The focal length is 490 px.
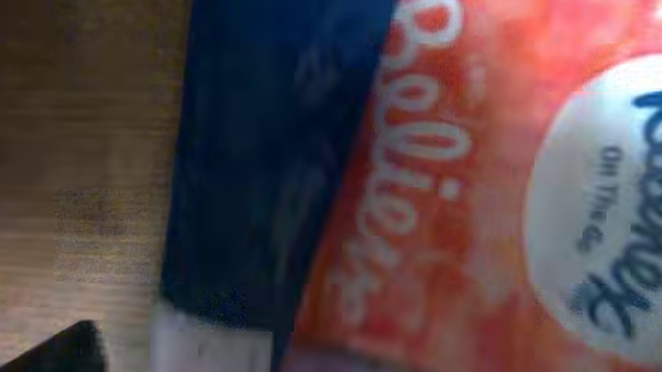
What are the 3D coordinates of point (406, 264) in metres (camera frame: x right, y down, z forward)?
(0.010, 0.010, 0.063)

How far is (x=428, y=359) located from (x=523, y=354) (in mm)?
12

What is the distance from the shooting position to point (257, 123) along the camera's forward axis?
62 mm

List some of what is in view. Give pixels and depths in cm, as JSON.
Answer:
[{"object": "tissue pack", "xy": [493, 170], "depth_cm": 6.0}]

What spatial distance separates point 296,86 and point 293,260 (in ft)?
0.073

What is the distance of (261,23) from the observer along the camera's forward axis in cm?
6.0

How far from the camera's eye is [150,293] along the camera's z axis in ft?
0.419

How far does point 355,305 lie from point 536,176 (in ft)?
0.093

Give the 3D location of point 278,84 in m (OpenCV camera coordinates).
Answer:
(-0.007, -0.013, 0.061)

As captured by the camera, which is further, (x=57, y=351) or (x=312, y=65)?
(x=57, y=351)

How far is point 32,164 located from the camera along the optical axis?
0.124m

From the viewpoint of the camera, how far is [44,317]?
131 mm

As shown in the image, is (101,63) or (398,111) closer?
(398,111)

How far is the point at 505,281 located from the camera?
0.204 feet

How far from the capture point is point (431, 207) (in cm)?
6.2

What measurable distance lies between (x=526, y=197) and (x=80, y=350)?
8.0 cm

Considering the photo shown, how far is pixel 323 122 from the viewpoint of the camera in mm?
61

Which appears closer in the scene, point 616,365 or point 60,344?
point 616,365
